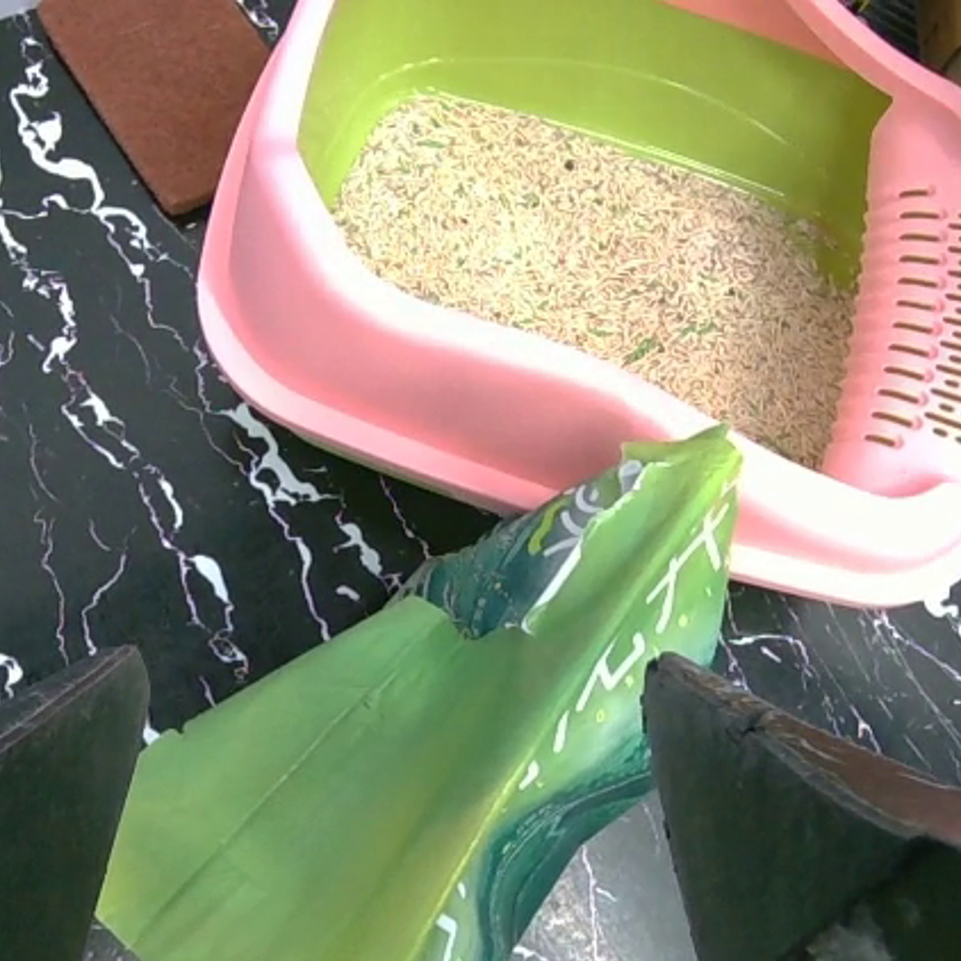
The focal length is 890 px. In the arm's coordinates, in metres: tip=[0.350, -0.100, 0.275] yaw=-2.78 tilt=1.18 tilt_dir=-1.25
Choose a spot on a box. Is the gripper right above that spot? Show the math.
Box: at (351, 365)
Spot straight below the gripper: (355, 734)
Error right in the image ≈ -0.002 m
Error up in the image ≈ 0.141 m
Image right, in the arm's axes = (cos(yaw), sin(yaw)) = (cos(-2.78), sin(-2.78)) = (-0.935, -0.354)
Image up, in the arm's axes = (-sin(yaw), cos(yaw)) = (0.354, -0.935)
Move = error right × image right + error up × image up = -0.002 × (-0.935, -0.354) + 0.141 × (0.354, -0.935) = (0.052, -0.131) m
Target = tip + move = (0.350, -0.100) + (0.052, -0.131) = (0.402, -0.231) m
Length of the move = √(0.052² + (-0.131)²) = 0.141 m
Lined up (within 0.02 m)? 0.141 ≥ 0.02, so no
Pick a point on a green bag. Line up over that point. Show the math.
Green bag: at (420, 798)
Spot straight below the gripper: (355, 734)
Error right in the image ≈ 0.014 m
Error up in the image ≈ -0.018 m
Image right, in the arm's axes = (cos(yaw), sin(yaw)) = (cos(-2.78), sin(-2.78)) = (-0.935, -0.354)
Image up, in the arm's axes = (-sin(yaw), cos(yaw)) = (0.354, -0.935)
Move = error right × image right + error up × image up = 0.014 × (-0.935, -0.354) + (-0.018) × (0.354, -0.935) = (-0.019, 0.012) m
Target = tip + move = (0.350, -0.100) + (-0.019, 0.012) = (0.331, -0.088) m
Length of the move = √((-0.019)² + 0.012²) = 0.022 m
Already lined up (within 0.02 m)? 0.022 ≥ 0.02, so no
